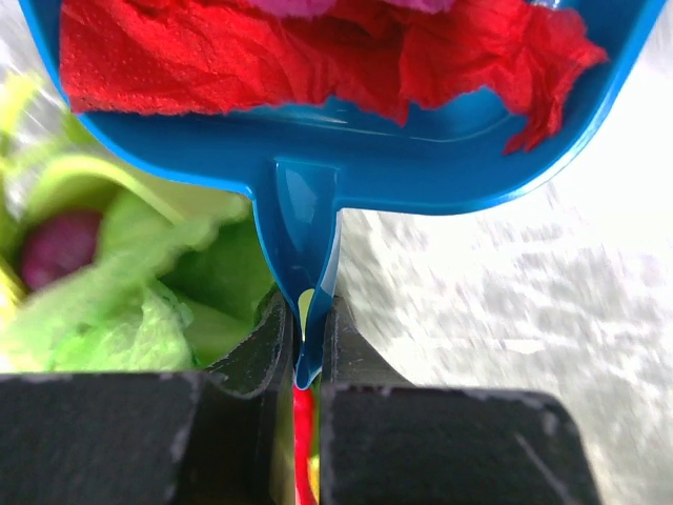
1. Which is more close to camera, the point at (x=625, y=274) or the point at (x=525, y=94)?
The point at (x=525, y=94).
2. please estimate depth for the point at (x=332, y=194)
0.099 m.
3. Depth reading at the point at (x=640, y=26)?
0.067 m.
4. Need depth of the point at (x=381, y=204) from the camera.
0.092 m.
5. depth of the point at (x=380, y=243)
0.291 m.
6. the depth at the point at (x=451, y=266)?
0.282 m.
